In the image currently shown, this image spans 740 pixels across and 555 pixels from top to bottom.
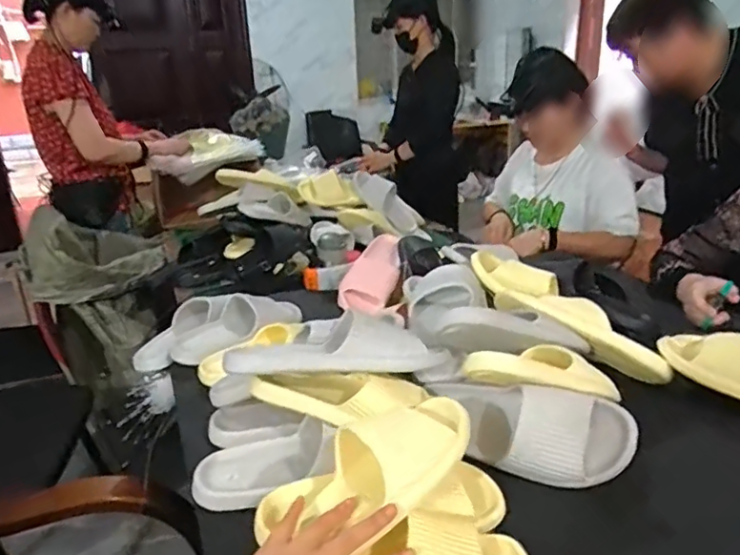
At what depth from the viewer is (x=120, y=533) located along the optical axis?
161.4 cm

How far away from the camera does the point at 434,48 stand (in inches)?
91.51

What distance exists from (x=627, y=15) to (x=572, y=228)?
21.62 inches

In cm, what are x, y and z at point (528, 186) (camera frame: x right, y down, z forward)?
(48.8, -28.0, 172.8)

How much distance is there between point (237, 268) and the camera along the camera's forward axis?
1652 mm

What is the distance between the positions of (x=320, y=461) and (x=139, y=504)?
428mm

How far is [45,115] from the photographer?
1.89m

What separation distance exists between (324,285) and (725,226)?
2.733ft

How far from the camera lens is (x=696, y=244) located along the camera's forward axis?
118.0 centimetres

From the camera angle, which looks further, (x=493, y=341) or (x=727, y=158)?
(x=727, y=158)

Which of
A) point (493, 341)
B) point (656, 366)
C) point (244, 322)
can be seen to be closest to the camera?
point (493, 341)

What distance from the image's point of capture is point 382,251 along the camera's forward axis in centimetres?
116.8

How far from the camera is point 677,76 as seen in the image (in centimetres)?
141.0

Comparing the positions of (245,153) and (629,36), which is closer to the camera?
(629,36)

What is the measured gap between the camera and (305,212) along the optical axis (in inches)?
70.88

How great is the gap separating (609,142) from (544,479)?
1.19 metres

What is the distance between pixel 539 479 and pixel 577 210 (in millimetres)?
1085

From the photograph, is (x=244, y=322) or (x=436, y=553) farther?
(x=244, y=322)

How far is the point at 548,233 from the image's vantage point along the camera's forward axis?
158.6cm

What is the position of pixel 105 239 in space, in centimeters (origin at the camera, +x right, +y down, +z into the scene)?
(-96.9, -13.8, 205.8)

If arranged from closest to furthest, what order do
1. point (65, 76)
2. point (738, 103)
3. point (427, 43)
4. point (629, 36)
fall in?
point (738, 103) → point (629, 36) → point (65, 76) → point (427, 43)

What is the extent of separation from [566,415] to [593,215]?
1.05 meters

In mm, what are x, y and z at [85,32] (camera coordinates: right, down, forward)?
(-1088, -935, 2149)
